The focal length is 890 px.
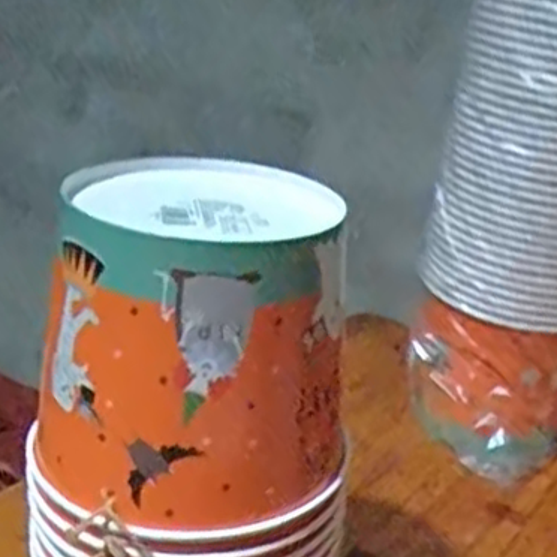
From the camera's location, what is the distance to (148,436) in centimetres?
38.1

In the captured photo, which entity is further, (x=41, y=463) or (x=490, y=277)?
(x=490, y=277)

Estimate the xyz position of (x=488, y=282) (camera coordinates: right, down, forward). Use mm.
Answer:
(165, 3, 689)

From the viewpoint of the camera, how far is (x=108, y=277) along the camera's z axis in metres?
0.373

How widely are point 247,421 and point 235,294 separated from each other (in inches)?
2.30

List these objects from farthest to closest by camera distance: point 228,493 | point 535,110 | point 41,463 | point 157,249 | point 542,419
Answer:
1. point 542,419
2. point 535,110
3. point 41,463
4. point 228,493
5. point 157,249

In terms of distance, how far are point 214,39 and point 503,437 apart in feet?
1.665

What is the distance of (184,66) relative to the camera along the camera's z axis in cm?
91.7

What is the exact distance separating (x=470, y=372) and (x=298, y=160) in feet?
1.466

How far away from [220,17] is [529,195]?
41.4cm

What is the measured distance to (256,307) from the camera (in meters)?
0.373

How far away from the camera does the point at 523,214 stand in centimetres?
66.4

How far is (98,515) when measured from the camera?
39.0 cm

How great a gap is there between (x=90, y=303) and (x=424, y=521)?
36.5cm

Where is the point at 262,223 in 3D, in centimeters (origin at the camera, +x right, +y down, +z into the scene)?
(-0.7, -2.6, 43.1)

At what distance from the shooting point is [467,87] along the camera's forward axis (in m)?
0.677

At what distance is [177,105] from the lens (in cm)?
95.9

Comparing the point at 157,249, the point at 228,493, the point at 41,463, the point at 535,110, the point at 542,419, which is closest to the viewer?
the point at 157,249

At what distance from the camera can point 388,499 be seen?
2.153 feet

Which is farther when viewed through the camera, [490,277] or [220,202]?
[490,277]

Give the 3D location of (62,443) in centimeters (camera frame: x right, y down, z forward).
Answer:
(-9.7, 7.5, 40.8)

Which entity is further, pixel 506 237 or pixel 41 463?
pixel 506 237

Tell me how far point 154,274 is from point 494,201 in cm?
38.5
